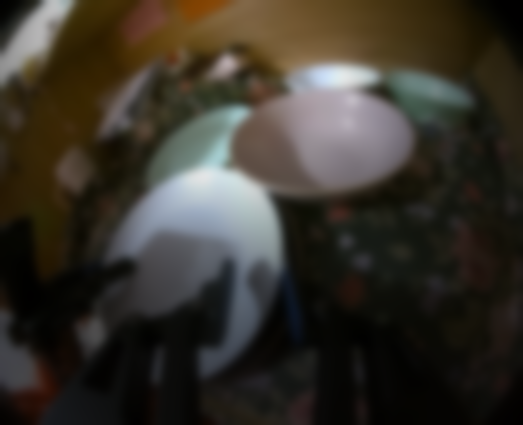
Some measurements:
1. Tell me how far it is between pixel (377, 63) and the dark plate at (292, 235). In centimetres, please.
34.5 cm
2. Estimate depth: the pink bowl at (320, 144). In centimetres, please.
19.8 cm
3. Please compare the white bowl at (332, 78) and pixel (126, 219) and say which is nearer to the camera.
Pixel (126, 219)
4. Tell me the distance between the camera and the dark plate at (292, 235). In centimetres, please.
13.7 cm
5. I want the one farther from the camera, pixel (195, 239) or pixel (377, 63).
Pixel (377, 63)
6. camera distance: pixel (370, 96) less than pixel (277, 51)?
Yes
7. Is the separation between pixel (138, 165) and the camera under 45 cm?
Yes
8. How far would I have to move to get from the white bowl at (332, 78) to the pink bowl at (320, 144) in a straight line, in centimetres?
17.7 cm
